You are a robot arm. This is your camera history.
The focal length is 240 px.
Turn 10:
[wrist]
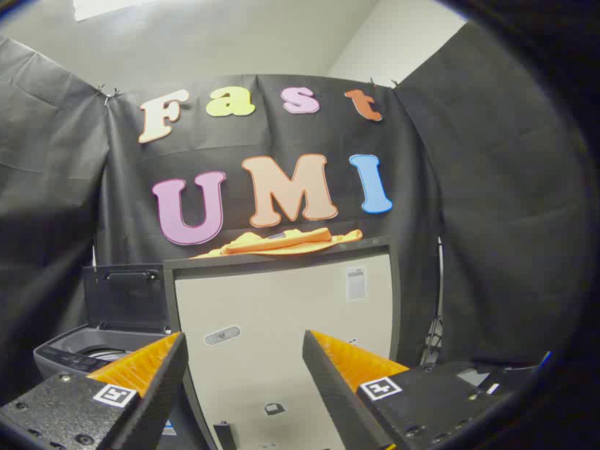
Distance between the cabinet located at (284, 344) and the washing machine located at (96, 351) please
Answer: 60.0 centimeters
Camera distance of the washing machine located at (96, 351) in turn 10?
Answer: 40.6 centimeters
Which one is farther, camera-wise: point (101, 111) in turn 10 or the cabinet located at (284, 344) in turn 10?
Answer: Point (101, 111) in turn 10
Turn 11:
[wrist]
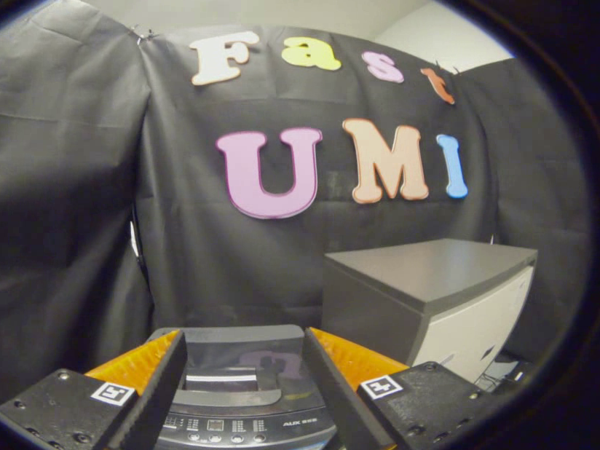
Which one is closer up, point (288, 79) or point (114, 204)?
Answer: Point (114, 204)
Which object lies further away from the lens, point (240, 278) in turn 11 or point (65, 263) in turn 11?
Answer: Point (240, 278) in turn 11
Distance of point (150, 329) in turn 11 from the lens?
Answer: 51.8 centimeters
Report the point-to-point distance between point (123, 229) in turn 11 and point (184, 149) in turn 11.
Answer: 27.7 centimeters
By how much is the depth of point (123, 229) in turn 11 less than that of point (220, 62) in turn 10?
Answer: 84.3 centimeters
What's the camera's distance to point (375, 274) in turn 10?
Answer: 37.9 centimeters
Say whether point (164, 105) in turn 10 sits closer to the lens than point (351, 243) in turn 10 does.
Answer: No
